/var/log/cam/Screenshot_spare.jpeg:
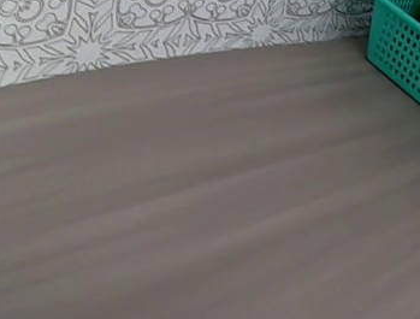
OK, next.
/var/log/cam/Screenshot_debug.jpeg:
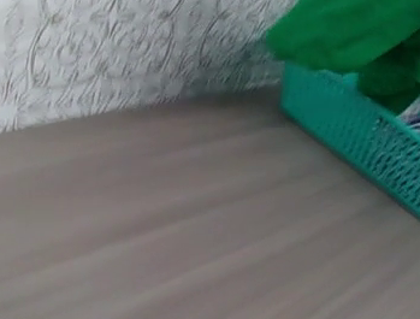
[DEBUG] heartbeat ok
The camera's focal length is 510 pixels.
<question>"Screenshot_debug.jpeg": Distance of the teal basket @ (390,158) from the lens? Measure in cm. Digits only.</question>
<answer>61.8</answer>
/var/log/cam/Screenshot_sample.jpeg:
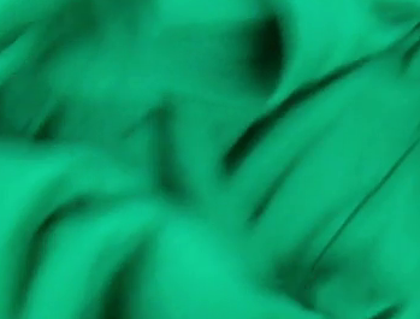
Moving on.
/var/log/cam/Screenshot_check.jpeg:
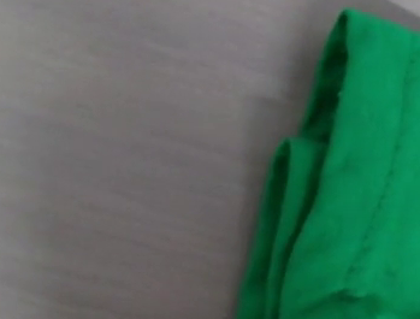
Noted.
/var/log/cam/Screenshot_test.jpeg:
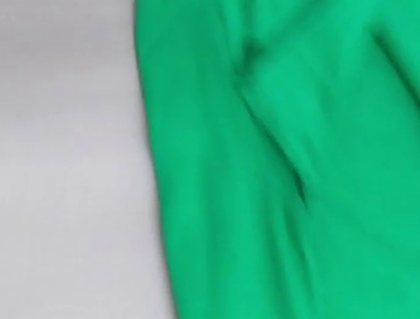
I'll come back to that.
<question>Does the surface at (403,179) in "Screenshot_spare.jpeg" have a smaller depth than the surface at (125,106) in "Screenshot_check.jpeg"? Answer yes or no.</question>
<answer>No.</answer>
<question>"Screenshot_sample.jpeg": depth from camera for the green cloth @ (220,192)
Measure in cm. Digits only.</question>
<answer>12.4</answer>
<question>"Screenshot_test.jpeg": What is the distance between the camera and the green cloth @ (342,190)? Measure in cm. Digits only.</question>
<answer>27.5</answer>
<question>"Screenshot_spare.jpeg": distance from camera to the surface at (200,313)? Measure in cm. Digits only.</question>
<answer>35.4</answer>
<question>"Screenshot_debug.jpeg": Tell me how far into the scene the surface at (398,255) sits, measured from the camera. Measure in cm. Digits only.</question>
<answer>56.7</answer>
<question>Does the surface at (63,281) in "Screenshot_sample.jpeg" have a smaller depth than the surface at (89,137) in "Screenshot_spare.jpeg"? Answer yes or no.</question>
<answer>Yes.</answer>
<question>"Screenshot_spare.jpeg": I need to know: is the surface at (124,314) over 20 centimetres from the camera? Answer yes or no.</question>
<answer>Yes.</answer>
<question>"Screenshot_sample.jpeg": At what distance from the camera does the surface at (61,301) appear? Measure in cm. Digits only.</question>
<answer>9.9</answer>
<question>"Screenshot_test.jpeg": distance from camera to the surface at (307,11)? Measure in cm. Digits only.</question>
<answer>27.9</answer>
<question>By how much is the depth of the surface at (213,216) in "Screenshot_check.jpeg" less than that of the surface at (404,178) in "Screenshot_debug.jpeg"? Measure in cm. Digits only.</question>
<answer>50.8</answer>
